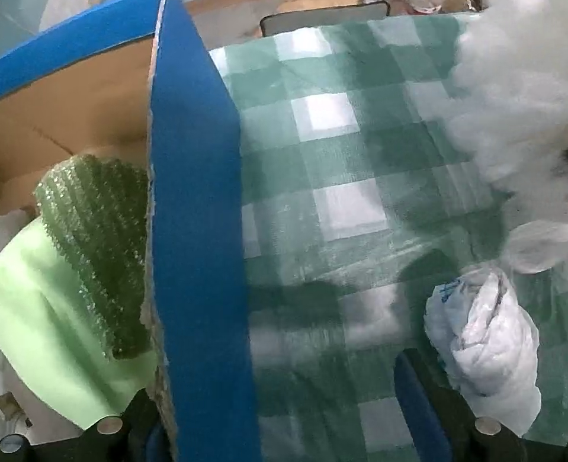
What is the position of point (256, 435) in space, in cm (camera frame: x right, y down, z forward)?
(-1.5, 10.2, 16.1)

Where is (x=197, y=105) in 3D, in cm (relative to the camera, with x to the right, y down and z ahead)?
(-3.3, -4.8, 13.0)

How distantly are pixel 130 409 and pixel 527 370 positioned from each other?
5.93 inches

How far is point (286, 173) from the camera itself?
0.20 meters

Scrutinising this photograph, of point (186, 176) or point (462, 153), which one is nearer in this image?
point (186, 176)

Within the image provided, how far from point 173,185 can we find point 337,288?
0.359 feet

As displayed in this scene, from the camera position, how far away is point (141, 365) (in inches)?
5.93

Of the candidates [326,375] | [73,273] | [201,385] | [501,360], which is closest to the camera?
[201,385]

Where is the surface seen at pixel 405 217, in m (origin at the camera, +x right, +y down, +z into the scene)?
(0.064, -0.008, 0.185)

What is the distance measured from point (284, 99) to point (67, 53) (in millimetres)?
126

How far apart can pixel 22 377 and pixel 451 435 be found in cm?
17.8

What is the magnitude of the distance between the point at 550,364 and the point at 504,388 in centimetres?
6.3

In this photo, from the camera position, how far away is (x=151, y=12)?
0.377ft

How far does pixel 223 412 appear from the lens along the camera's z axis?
0.377 feet

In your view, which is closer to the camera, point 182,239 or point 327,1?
point 182,239

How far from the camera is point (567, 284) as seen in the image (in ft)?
0.54

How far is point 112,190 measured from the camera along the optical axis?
0.17 meters

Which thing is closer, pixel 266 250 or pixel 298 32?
pixel 266 250

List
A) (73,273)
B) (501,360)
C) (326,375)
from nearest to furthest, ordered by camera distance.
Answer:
(501,360) → (73,273) → (326,375)

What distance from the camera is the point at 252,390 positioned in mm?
168

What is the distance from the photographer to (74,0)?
0.80m

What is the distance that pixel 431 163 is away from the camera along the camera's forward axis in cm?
18.9

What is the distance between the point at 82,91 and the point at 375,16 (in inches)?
29.21
